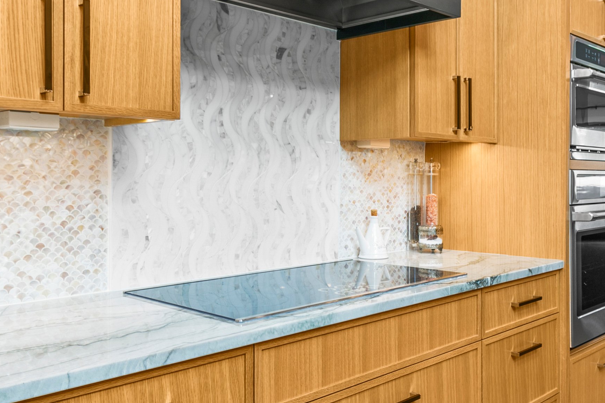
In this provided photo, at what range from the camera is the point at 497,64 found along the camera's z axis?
2607 mm

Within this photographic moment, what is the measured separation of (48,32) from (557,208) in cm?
187

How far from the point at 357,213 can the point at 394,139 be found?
0.33 meters

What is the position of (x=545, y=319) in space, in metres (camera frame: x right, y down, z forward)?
(0.91, 0.44, 2.31)

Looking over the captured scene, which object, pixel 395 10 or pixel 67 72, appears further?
pixel 395 10

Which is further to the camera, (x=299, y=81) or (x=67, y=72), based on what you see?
(x=299, y=81)

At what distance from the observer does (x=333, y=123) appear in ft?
7.95

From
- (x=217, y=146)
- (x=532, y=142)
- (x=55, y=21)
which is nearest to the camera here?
(x=55, y=21)

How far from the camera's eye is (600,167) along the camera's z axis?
260 centimetres

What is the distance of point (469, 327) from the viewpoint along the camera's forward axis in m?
1.94

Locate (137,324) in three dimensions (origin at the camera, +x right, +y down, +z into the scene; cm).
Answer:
(-35, 27, 139)

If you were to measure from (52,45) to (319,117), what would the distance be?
46.2 inches

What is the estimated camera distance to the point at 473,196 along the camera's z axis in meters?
2.68

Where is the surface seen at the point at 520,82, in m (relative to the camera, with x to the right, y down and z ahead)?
(0.87, -0.47, 2.53)

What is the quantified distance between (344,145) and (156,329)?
1301mm

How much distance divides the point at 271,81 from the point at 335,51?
36 centimetres

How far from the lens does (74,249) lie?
1.73 m

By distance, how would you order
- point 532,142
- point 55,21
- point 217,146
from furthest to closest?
point 532,142
point 217,146
point 55,21

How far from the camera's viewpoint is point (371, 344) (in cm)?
162

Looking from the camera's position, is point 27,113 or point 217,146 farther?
point 217,146

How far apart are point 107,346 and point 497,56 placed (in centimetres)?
201

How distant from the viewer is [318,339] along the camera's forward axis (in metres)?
1.49

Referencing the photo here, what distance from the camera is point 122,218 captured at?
72.1 inches
